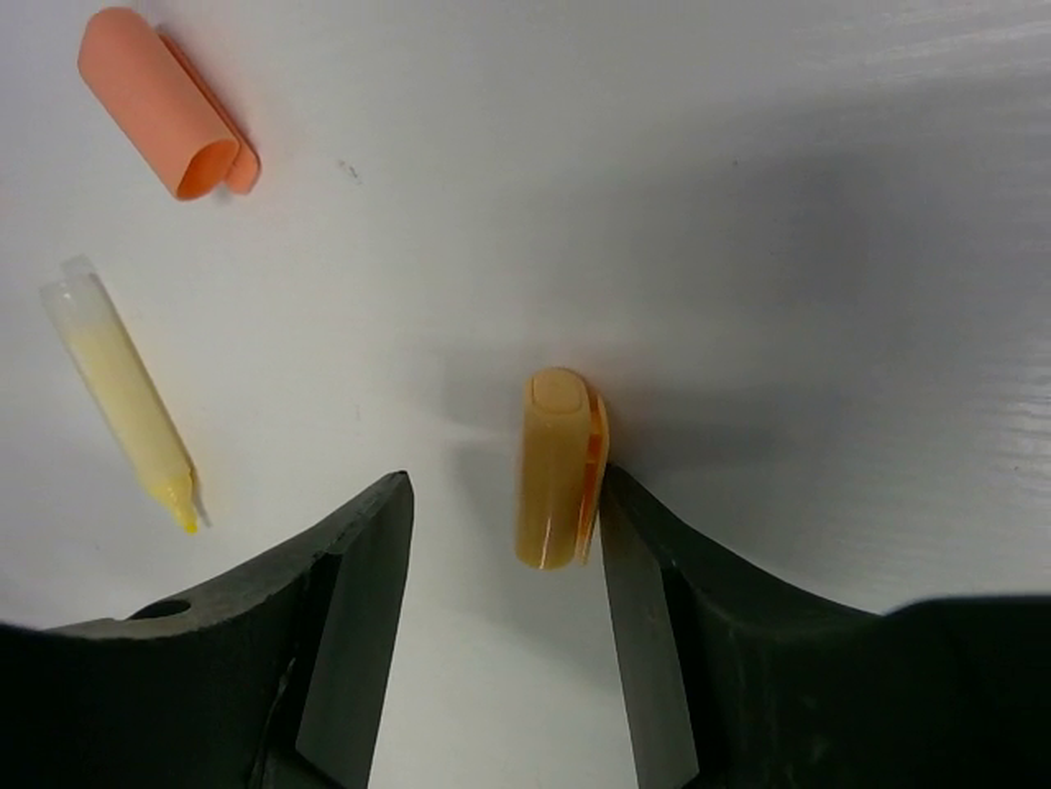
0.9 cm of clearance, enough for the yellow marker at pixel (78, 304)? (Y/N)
N
